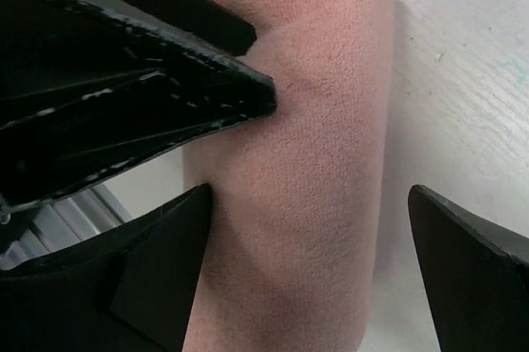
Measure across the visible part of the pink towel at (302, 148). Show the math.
Physical size ~ 7.8 cm
Edge pixels: (186, 146), (382, 151)
Size in pixels = sqrt((382 - 186)**2 + (151 - 146)**2) = 196 px
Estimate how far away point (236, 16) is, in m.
0.147
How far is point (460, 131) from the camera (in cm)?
19.4
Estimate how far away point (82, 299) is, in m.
0.066
